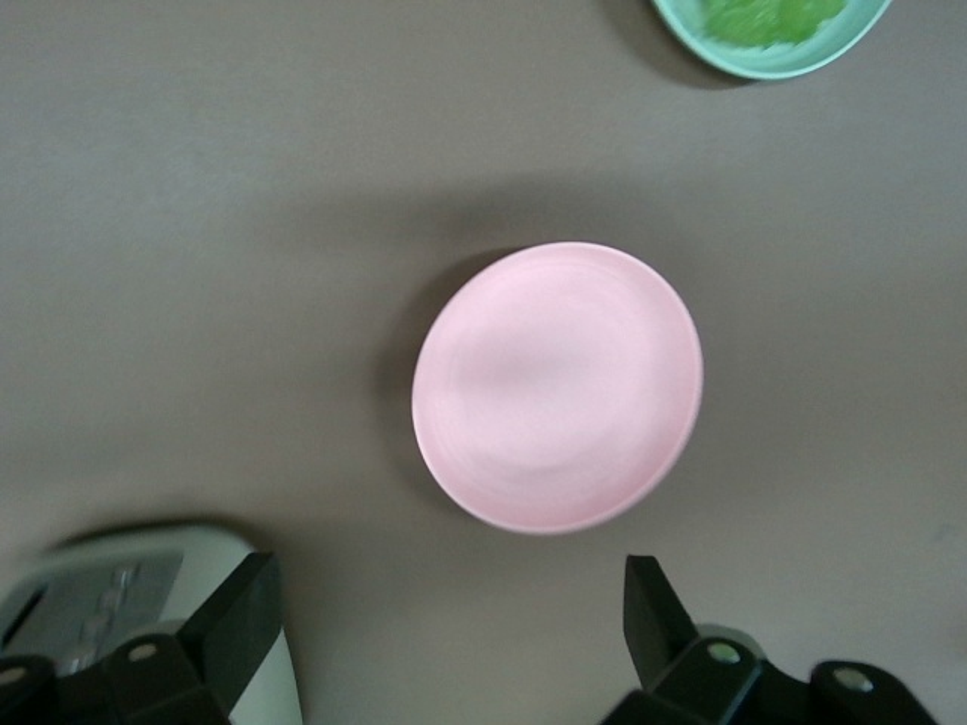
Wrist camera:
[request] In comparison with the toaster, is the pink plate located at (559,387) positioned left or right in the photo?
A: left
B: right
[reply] B
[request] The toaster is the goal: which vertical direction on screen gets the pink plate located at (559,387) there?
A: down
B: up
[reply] A
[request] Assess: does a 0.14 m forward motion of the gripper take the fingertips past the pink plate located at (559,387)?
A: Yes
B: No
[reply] B
